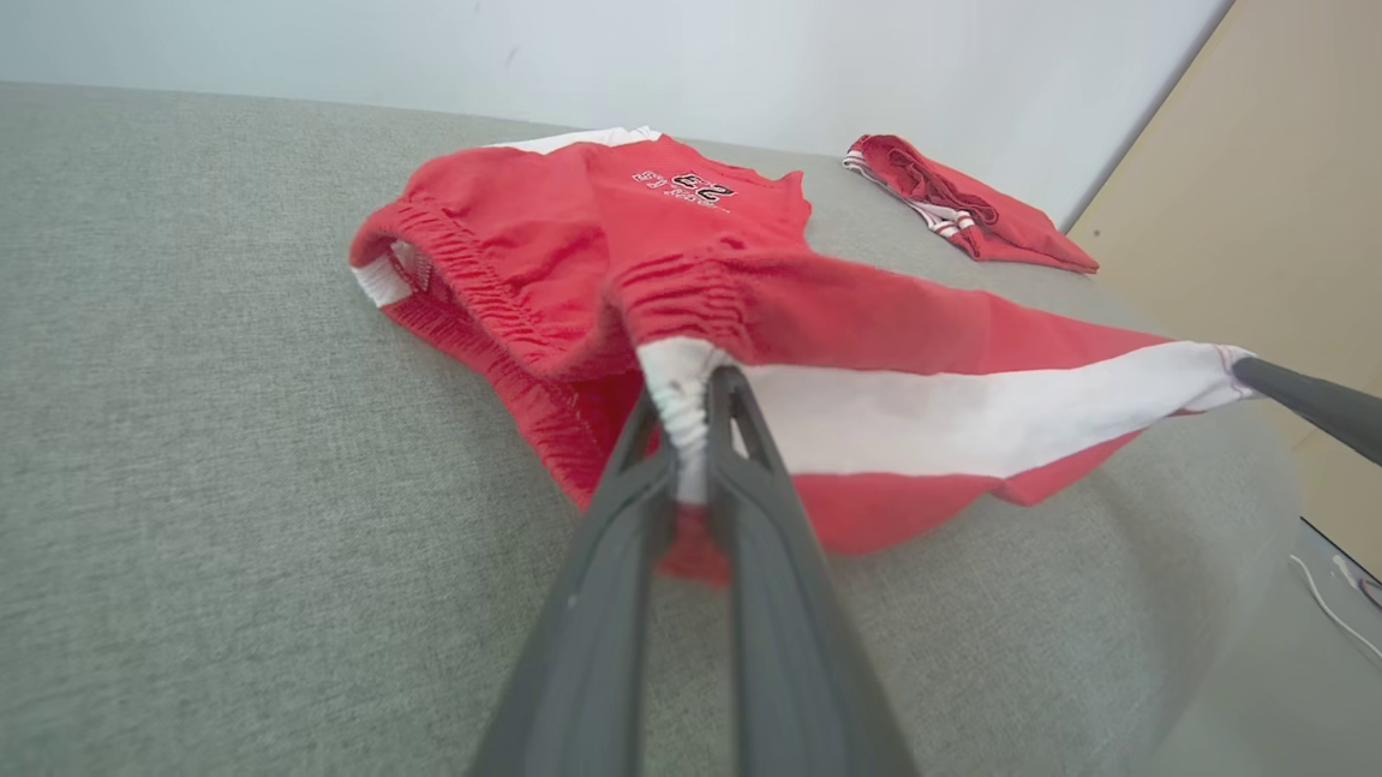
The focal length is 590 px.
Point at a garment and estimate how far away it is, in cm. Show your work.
Position in the image: (1022, 388)
Endpoints: (355, 241), (1104, 459)
Apparent size = sqrt((1104 - 355)^2 + (459 - 241)^2) = 780 px
Real size: about 28.3 cm
Distance from the camera = focal length * real size / apparent size = 590 * 28.3 / 780 = 21.4 cm
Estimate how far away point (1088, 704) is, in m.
0.204
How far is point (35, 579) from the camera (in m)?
0.124
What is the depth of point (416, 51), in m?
0.500
